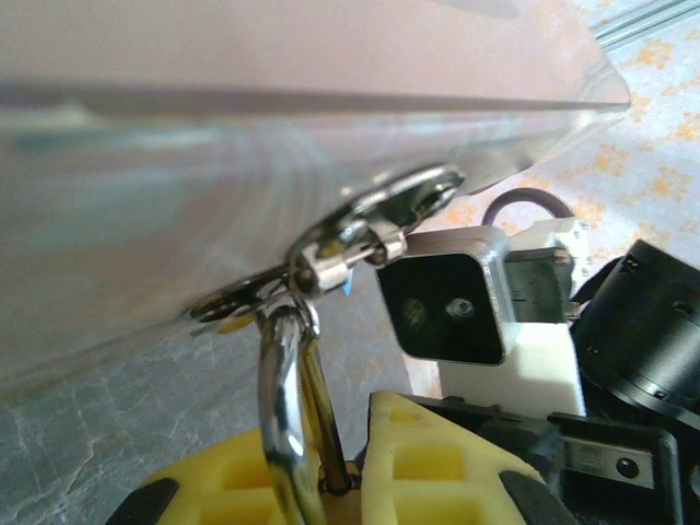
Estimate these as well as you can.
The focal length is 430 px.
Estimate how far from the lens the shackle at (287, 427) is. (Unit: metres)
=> Looks like 0.060 metres.
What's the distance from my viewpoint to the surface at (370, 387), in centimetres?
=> Close to 47.8 centimetres.
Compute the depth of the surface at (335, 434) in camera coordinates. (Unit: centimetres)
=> I'd say 7.7 centimetres.
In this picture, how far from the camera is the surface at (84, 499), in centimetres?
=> I'd say 15.0 centimetres.
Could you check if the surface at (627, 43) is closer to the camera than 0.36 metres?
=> Nope
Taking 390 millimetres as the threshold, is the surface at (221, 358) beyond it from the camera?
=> Nope
